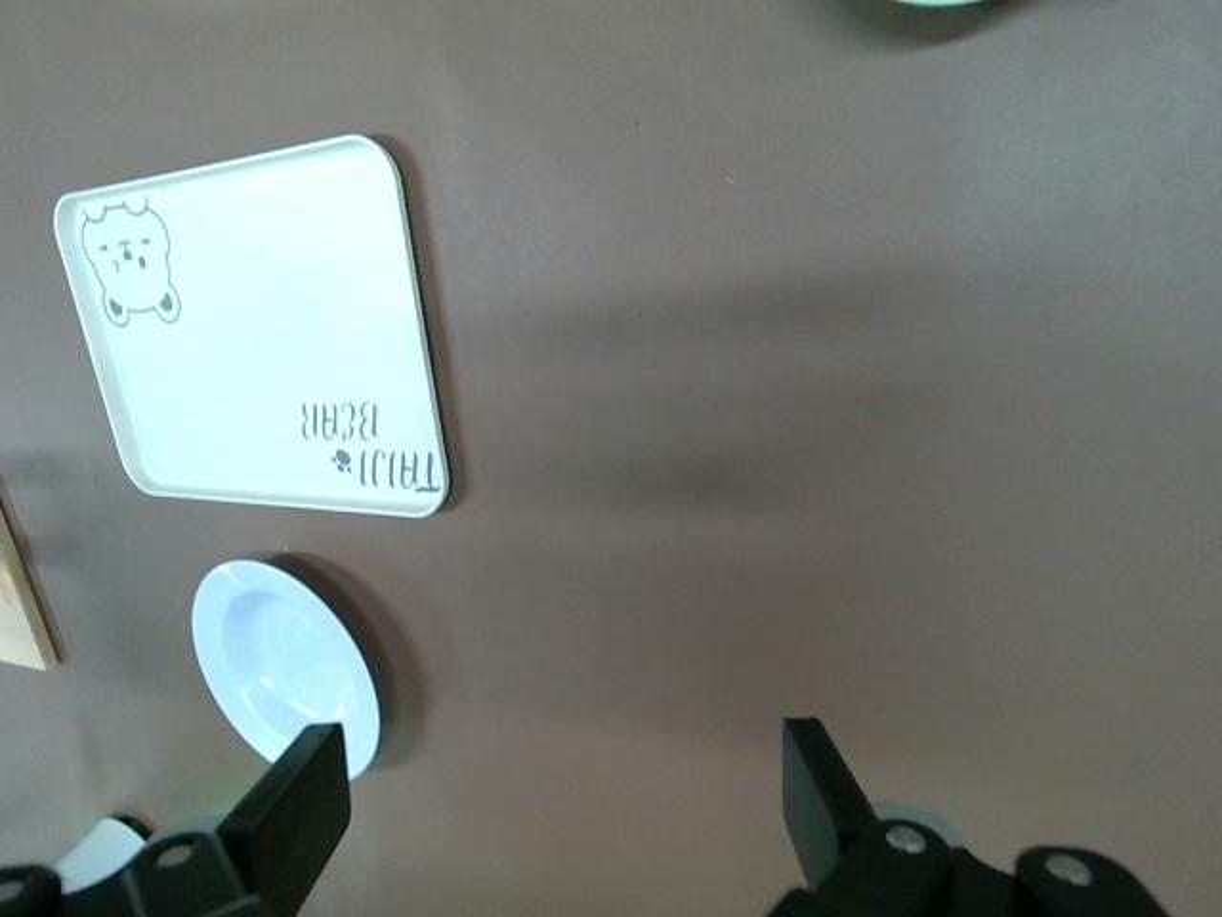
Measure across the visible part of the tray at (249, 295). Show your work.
True span ≈ 26.8 cm
Opposite edges: (219, 164), (290, 505)
Span in the image = √((290 − 219)² + (505 − 164)²) = 348 px
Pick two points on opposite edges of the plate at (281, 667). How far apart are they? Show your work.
True span ≈ 21.8 cm
Opposite edges: (210, 572), (360, 772)
Span in the image = √((360 − 210)² + (772 − 572)²) = 250 px
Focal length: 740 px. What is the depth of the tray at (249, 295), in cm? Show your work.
Distance = focal length × true span ÷ span in the image = 740 × 26.8 ÷ 348 = 57.0 cm
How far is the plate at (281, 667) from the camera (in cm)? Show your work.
Distance = focal length × true span ÷ span in the image = 740 × 21.8 ÷ 250 = 64.5 cm
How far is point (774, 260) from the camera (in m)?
0.401
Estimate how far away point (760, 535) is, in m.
0.451
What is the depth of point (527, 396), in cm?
49.5
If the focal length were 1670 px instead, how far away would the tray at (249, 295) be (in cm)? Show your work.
Distance = focal length × true span ÷ span in the image = 1670 × 26.8 ÷ 348 = 128.6 cm
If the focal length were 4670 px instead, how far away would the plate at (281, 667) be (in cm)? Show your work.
Distance = focal length × true span ÷ span in the image = 4670 × 21.8 ÷ 250 = 407.2 cm
